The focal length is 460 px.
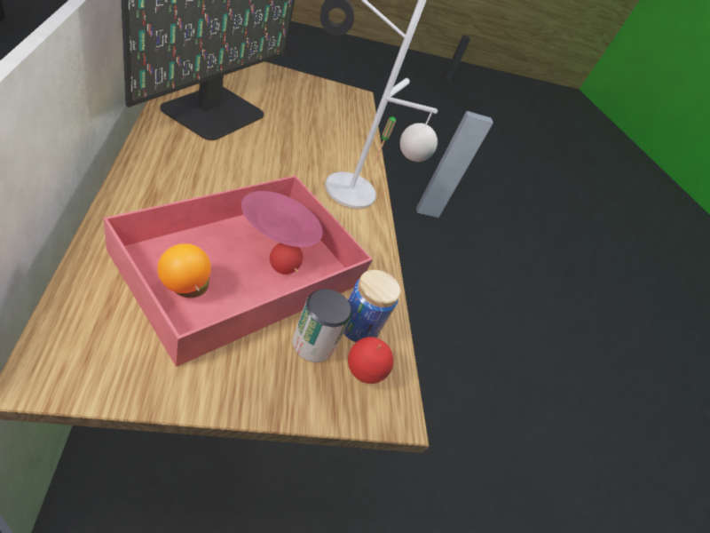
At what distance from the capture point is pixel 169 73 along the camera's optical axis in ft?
3.16

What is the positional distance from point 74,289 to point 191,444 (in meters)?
0.69

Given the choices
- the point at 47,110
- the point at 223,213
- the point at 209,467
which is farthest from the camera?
the point at 209,467

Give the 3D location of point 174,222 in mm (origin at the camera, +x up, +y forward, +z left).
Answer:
(80, 843, 329)

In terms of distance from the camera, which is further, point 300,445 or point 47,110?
point 300,445

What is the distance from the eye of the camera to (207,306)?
2.541 ft

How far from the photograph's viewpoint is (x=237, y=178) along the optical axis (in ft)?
3.37

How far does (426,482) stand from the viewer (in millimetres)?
1377

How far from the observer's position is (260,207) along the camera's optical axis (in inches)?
34.61

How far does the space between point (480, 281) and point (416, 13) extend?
1440 mm

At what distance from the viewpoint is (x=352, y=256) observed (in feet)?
2.98

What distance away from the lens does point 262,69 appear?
55.57 inches

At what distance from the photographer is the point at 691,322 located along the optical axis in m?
2.40

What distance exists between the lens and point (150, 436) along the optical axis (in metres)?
1.23

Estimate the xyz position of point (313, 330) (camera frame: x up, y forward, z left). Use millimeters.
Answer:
(-98, 708, 63)

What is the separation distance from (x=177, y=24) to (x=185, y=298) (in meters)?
0.55

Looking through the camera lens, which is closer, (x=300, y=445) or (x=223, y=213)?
(x=223, y=213)

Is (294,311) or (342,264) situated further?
(342,264)

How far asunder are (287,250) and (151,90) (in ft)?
1.49

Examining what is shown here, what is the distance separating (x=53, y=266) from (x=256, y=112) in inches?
24.27

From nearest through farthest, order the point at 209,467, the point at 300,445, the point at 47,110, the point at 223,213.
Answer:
the point at 47,110, the point at 223,213, the point at 209,467, the point at 300,445

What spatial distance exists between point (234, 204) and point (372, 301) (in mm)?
361

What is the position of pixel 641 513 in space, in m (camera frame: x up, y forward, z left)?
(-0.817, 1.530, -0.946)
